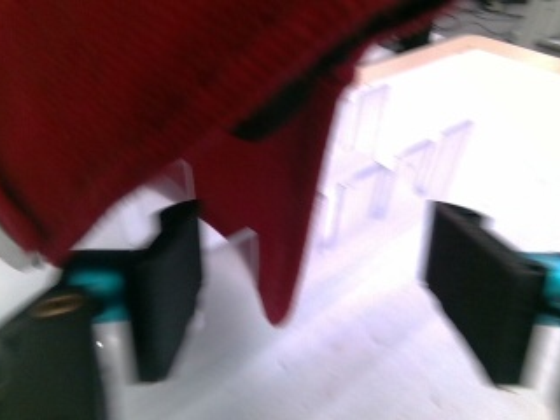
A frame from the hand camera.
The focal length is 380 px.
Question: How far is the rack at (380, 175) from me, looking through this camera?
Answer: 20.0 cm.

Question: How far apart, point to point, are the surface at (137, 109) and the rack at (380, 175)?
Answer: Roughly 14.4 cm.

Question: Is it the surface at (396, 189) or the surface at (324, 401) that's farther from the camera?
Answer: The surface at (396, 189), I'd say.

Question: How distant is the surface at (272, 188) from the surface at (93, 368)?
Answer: Roughly 8.9 cm.

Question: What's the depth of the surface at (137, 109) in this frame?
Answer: Depth: 8.3 cm.

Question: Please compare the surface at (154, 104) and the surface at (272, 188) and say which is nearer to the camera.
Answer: the surface at (154, 104)

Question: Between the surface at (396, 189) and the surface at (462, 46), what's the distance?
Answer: Close to 42.6 cm.

